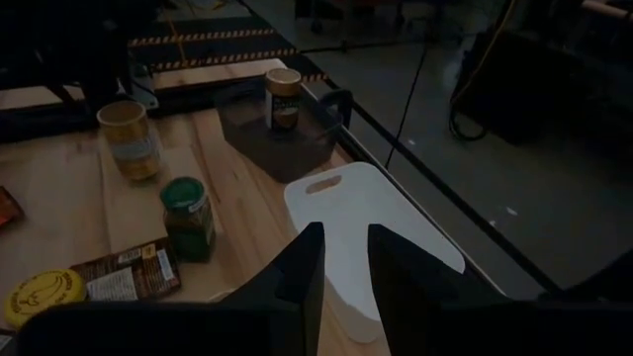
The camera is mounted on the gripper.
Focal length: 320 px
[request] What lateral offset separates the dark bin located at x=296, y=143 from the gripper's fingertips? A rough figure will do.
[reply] Maybe 4 centimeters left.
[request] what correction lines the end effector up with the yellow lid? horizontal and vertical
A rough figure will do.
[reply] The move is 22 centimeters left and 11 centimeters down.
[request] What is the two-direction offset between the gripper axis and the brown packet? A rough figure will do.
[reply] Shift 23 centimeters left and 17 centimeters down.
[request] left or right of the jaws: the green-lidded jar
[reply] Left, as far as I can tell.
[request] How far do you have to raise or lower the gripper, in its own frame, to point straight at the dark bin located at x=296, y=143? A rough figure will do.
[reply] The TCP, moving up or down in gripper coordinates to center on the dark bin located at x=296, y=143, needs to go 6 centimeters down.
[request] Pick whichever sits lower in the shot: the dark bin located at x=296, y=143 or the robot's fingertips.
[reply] The robot's fingertips are lower in the shot.
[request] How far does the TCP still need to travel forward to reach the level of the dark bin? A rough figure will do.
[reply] About 36 centimeters.
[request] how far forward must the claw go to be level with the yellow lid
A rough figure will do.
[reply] About 10 centimeters along the axis.
